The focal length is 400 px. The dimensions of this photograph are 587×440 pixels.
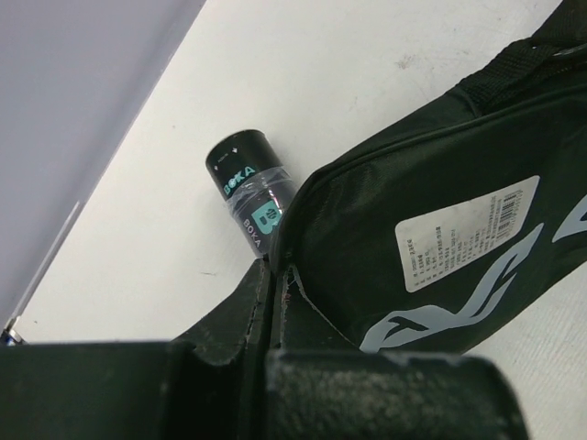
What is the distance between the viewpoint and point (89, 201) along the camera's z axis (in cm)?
47.9

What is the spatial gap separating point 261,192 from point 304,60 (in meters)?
0.177

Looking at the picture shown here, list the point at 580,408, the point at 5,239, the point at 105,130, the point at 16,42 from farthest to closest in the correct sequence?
the point at 105,130 → the point at 5,239 → the point at 16,42 → the point at 580,408

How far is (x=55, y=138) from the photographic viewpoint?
1.433ft

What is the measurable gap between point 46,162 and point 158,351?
19.25 inches

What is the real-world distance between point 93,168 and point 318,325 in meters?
0.477

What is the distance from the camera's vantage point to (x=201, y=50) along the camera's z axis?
1.554 feet

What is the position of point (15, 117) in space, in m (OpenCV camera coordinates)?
(-0.281, -0.103, 0.394)

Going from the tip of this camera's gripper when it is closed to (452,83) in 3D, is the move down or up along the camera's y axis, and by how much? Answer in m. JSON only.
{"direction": "up", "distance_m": 0.150}

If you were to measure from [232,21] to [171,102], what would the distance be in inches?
4.69

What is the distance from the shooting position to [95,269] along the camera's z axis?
1.505 feet

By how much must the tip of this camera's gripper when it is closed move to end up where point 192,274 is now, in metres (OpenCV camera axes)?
(-0.102, 0.040, 0.276)

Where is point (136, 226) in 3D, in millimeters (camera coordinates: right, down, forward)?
(-181, 8, 455)

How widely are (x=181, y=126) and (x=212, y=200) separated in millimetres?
101

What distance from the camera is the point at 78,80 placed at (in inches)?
17.22

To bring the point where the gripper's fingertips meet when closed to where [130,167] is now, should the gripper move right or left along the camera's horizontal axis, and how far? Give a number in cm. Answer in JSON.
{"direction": "left", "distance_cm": 18.8}

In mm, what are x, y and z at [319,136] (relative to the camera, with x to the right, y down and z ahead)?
(27, -87, 413)

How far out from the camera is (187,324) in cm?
41.6

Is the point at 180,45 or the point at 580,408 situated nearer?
the point at 580,408

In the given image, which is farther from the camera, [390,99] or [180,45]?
[180,45]

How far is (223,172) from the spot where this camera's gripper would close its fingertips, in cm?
23.0

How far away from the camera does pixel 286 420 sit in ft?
0.100

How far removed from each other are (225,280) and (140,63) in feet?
0.958

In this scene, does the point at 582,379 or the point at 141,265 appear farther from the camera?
the point at 141,265

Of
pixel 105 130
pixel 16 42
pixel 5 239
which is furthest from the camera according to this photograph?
pixel 105 130

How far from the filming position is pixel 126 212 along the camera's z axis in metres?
0.463

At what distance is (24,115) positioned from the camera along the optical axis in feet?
1.315
